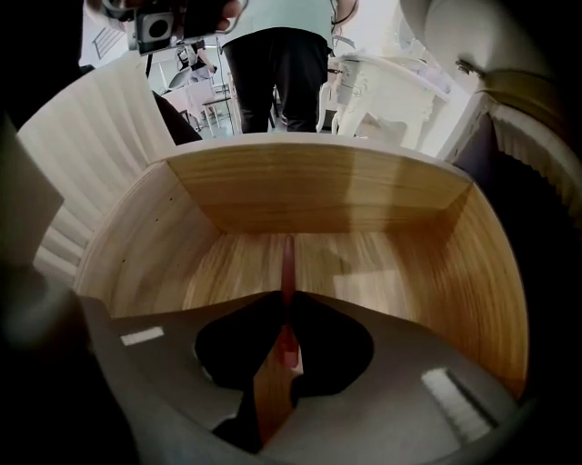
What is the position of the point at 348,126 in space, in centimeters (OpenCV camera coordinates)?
(25.3, -45.2, 48.8)

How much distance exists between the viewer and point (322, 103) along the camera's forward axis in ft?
3.684

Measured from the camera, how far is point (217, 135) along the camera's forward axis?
139.1cm

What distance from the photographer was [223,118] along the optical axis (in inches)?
68.10

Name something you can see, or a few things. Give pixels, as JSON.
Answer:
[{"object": "red stick", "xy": [288, 260]}, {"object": "drawer", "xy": [318, 194]}]

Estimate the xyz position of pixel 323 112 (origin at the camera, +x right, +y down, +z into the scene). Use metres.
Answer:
(0.354, -1.284, 1.197)

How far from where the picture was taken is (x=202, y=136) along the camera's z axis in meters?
1.411

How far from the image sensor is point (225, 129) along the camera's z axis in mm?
1478

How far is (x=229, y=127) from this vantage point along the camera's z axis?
4.936 ft

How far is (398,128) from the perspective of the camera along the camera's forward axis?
49.3cm

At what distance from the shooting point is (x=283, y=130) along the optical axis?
1.383m
